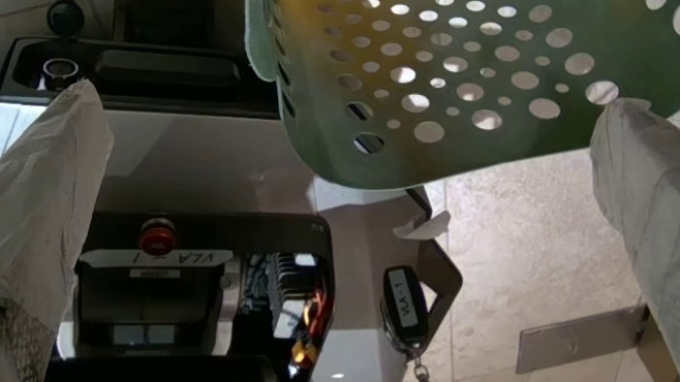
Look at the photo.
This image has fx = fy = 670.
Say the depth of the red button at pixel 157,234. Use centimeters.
approx. 50.6 cm
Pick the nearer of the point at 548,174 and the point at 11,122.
the point at 11,122
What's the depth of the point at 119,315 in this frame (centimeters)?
approx. 63.1 cm
